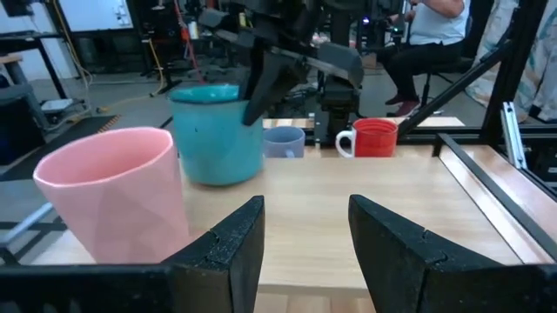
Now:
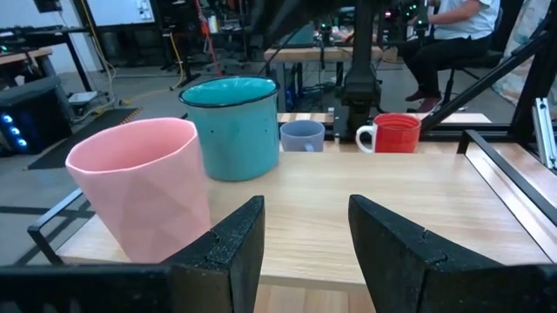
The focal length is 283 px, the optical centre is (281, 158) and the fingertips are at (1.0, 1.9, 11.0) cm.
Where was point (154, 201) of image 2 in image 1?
[129, 213]
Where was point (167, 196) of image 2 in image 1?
[143, 208]
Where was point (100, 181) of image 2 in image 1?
[71, 194]
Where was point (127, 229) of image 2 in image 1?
[101, 243]
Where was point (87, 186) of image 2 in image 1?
[57, 200]
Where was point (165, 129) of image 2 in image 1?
[141, 139]
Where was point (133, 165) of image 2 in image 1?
[107, 176]
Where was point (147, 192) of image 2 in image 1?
[122, 204]
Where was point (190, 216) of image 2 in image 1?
[168, 227]
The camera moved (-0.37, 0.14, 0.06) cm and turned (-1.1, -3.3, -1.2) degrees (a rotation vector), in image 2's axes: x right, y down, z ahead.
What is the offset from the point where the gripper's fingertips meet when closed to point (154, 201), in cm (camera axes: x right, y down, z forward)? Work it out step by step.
Same point in image 1: (129, 213)
Lens distortion: small
With the camera's turn undone = (129, 213) rotated by (1.1, 3.3, 1.2) degrees = (149, 203)
Shift in x = 149 - 154 = -5 px, too small to triangulate
Estimated depth ≈ 19.4 cm
Right of the camera = (x - centre x) × depth / focal length = (154 - 281) × 19.4 / 283 = -8.7 cm
Down from the camera = (y - centre y) × depth / focal length = (201 - 158) × 19.4 / 283 = 2.9 cm
Offset = (right, down, depth) - fingertips = (-8.7, 2.9, 19.4) - (1.0, 1.9, 11.0) = (-9.7, 1.0, 8.4) cm
If I closed now, would that point be between the fingertips? no
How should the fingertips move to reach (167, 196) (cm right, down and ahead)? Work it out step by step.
Same point in image 1: (143, 208)
Lens distortion: small
With the camera's turn undone = (143, 208) rotated by (1.1, 3.3, 1.2) degrees = (162, 199)
Shift in x = 162 - 167 = -5 px, too small to triangulate
Estimated depth ≈ 19.9 cm
Right of the camera = (x - centre x) × depth / focal length = (167 - 281) × 19.9 / 283 = -8.0 cm
Down from the camera = (y - centre y) × depth / focal length = (196 - 158) × 19.9 / 283 = 2.7 cm
Offset = (right, down, depth) - fingertips = (-8.0, 2.7, 19.9) - (1.0, 1.9, 11.0) = (-9.0, 0.8, 8.9) cm
If I closed now, would that point be between the fingertips? no
